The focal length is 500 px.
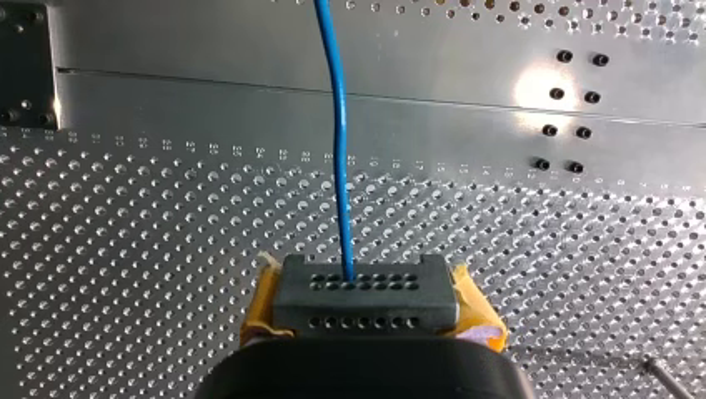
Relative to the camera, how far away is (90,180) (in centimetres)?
44.4

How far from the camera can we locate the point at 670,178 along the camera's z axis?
1.461 ft

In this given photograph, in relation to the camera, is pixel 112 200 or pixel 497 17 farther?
pixel 112 200

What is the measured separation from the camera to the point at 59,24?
40.4cm

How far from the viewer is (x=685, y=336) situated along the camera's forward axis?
49.5cm

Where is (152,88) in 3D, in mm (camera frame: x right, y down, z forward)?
(-169, -104, 420)

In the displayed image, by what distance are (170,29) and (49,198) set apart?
0.189 metres

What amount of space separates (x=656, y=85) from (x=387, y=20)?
23.2 centimetres

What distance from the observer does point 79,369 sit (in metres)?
0.504

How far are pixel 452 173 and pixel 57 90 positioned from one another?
34.1cm

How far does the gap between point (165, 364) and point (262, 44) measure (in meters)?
0.324

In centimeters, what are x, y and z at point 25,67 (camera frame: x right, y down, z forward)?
(-27.0, -12.0, 41.1)

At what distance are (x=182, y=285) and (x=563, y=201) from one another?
0.361m

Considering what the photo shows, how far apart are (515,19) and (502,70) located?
0.040m

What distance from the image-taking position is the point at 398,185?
0.446 metres

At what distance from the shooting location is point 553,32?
1.335 feet

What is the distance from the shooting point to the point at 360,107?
16.73 inches

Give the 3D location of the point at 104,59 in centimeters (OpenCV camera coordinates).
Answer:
(-20.6, -12.7, 41.2)

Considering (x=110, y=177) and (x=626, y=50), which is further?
(x=110, y=177)

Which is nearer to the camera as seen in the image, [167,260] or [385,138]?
[385,138]

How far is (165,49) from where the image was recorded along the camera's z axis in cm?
41.0
